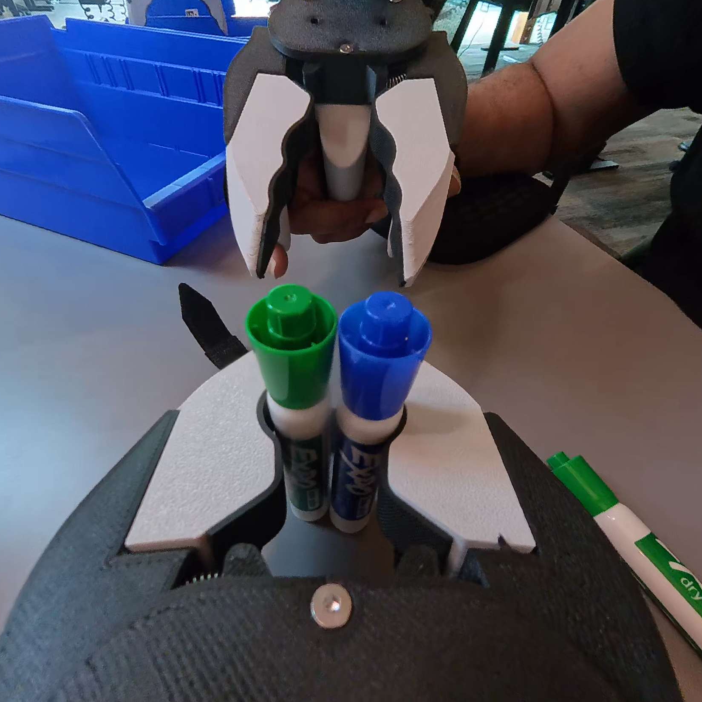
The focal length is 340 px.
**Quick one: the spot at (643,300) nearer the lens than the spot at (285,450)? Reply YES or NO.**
NO

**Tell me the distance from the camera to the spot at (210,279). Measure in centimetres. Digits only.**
25.8

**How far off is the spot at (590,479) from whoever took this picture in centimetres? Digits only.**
15.5

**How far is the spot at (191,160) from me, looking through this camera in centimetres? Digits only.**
39.2

